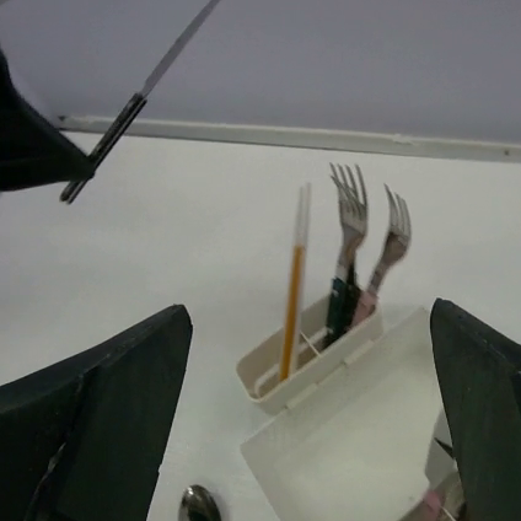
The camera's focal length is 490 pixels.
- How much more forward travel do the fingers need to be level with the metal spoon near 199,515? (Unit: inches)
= 0.6
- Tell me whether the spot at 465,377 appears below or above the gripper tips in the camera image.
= below
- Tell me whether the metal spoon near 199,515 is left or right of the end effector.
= left
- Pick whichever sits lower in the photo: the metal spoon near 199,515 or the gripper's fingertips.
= the metal spoon near 199,515
